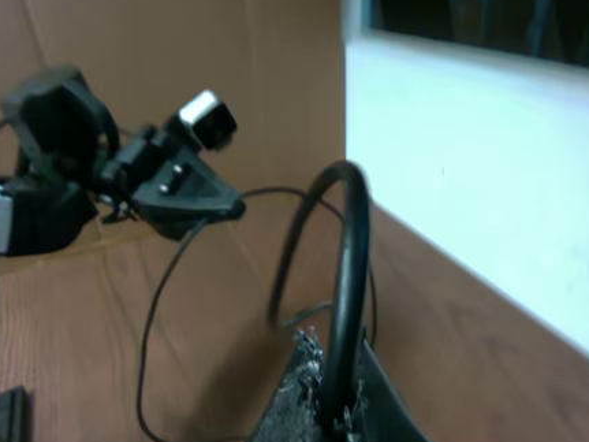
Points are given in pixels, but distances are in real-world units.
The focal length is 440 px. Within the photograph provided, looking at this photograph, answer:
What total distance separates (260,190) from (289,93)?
0.236m

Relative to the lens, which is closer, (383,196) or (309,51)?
(309,51)

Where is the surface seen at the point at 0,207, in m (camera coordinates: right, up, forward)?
(-0.230, 0.011, 0.360)

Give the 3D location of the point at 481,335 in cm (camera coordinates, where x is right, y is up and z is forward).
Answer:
(29.4, -18.0, 68.0)

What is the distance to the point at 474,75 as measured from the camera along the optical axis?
0.687 meters

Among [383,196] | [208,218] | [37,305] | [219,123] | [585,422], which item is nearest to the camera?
[208,218]

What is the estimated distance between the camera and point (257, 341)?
2.307ft

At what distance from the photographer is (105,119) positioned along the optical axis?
403 millimetres

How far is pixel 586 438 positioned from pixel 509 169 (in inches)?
15.03

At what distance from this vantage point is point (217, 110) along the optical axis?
41.9cm

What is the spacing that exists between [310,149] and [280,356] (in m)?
0.545

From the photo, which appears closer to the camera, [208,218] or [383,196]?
[208,218]

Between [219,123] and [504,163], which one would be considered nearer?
[219,123]

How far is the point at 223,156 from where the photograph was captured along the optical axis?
98.0 cm

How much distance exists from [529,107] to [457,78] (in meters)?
0.147

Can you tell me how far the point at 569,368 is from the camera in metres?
0.613

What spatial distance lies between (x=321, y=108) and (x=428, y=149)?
0.296 m

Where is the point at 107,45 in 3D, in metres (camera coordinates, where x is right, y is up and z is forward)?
(-0.327, 0.307, 0.789)

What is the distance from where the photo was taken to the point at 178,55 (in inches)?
33.11

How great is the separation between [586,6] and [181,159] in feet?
1.784

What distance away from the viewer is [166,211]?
0.369 m

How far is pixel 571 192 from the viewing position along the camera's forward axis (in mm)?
590

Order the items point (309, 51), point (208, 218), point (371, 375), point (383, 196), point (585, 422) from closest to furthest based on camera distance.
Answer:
1. point (371, 375)
2. point (208, 218)
3. point (585, 422)
4. point (309, 51)
5. point (383, 196)
